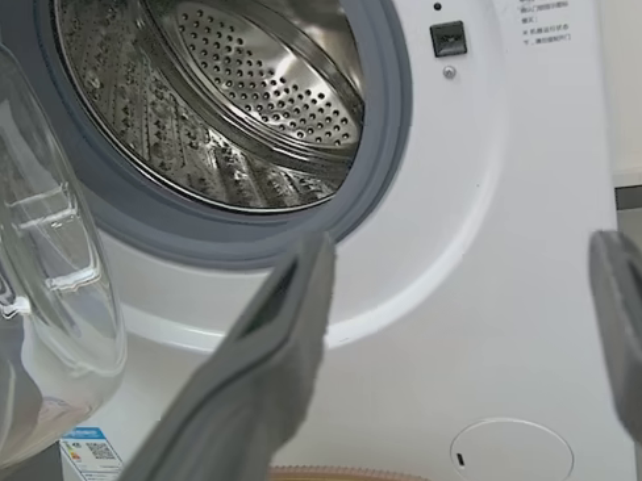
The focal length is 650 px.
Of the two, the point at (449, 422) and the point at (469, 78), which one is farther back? The point at (449, 422).
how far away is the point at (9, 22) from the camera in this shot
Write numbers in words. Five hundred forty-two millimetres.
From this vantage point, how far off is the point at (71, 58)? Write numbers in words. Six hundred twenty-one millimetres.
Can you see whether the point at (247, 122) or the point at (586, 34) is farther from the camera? The point at (247, 122).
